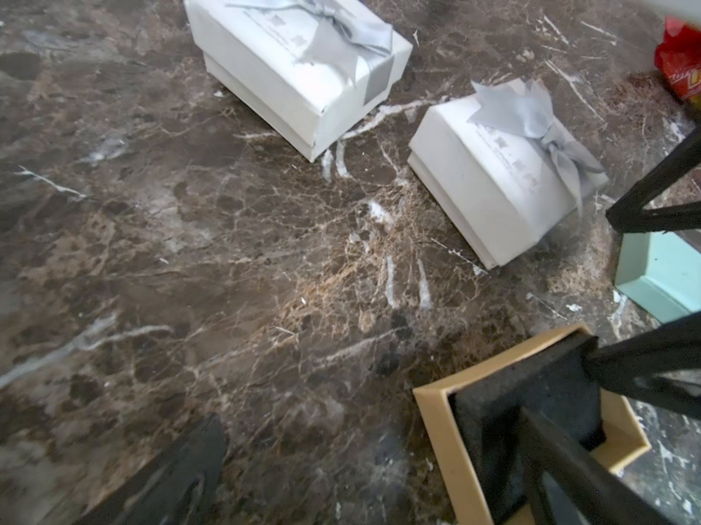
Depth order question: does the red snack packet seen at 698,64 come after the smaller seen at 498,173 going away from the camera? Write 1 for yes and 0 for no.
1
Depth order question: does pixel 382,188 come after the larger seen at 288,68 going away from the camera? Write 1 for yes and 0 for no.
1
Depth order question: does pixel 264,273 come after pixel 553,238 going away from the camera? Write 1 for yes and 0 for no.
0
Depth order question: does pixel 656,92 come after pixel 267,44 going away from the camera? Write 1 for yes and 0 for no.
1
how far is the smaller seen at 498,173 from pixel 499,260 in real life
3.8 centimeters
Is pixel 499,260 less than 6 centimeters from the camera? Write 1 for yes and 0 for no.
0
